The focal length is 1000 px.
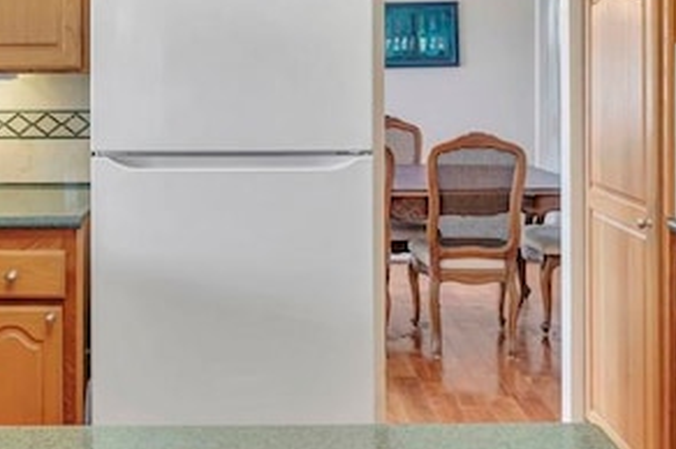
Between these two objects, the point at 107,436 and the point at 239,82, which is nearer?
the point at 107,436

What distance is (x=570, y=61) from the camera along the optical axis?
3.29 m

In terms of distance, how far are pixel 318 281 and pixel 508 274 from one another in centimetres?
183

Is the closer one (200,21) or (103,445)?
(103,445)

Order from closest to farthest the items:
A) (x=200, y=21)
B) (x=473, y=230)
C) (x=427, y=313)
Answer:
(x=200, y=21) → (x=473, y=230) → (x=427, y=313)

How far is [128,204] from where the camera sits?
266cm

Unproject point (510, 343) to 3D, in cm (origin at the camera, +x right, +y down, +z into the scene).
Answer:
(75, 52, 449)

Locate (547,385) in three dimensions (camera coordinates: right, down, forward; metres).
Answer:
(0.82, 0.63, 4.09)

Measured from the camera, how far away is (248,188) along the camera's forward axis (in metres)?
2.68

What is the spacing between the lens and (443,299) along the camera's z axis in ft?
18.2

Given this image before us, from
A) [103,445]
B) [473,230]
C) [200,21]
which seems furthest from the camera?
[473,230]

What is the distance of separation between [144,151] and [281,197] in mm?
389

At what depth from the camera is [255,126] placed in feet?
8.79

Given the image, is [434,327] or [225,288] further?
[434,327]

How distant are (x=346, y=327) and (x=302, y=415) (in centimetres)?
27

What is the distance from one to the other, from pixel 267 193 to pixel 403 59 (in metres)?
3.83

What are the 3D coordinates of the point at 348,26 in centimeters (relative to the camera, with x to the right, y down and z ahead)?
(3, -53, 268)

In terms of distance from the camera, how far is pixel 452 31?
20.9 feet

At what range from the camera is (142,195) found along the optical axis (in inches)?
104

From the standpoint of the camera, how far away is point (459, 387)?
4.05 metres

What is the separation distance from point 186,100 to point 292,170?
34 centimetres

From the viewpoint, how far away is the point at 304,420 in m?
2.80

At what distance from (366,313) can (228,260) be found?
1.32 feet
